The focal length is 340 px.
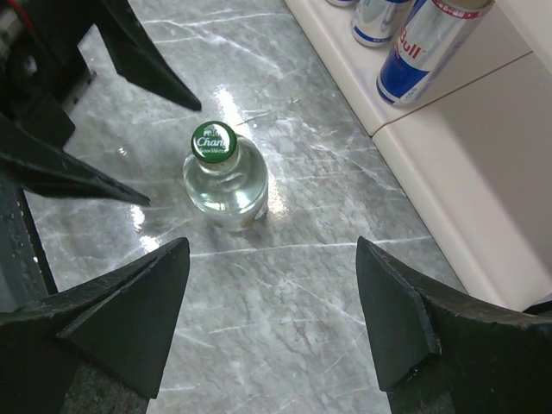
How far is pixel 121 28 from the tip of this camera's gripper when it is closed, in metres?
0.191

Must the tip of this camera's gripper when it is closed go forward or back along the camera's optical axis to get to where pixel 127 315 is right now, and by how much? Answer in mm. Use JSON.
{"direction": "back", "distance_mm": 57}

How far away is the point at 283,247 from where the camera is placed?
0.356m

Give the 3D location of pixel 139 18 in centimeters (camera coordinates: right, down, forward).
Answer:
(-17.5, -22.8, 41.0)

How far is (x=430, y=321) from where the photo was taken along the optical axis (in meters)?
0.073

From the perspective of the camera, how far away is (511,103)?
38.0 cm

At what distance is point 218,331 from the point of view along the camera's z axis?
13.15 inches

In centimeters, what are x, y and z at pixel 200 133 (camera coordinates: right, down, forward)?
(-4.9, -4.3, 20.1)

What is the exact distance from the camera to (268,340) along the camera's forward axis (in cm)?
33.4

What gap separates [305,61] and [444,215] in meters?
0.237

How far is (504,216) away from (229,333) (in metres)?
0.306

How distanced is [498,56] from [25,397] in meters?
0.493

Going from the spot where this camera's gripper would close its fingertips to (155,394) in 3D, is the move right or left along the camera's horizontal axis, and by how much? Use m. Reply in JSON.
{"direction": "left", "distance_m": 0.037}

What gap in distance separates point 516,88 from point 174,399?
0.493 metres

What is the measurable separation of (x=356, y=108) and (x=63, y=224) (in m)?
0.340

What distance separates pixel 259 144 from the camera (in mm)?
380

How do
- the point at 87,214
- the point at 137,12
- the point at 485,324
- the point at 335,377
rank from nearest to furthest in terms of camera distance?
1. the point at 485,324
2. the point at 335,377
3. the point at 87,214
4. the point at 137,12

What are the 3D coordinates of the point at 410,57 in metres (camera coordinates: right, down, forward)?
(0.115, -0.132, 0.302)

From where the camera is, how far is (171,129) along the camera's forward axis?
380 millimetres

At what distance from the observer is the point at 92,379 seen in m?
0.076

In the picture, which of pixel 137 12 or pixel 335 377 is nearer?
pixel 335 377

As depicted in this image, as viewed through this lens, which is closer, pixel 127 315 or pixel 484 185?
pixel 127 315

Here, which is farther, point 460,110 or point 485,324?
point 460,110

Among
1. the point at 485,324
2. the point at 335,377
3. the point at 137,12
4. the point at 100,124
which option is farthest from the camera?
the point at 137,12

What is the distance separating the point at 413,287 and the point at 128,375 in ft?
0.266

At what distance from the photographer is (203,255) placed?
1.148 feet

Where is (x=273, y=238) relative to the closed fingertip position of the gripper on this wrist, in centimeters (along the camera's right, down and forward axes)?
(-0.4, 1.6, 20.8)
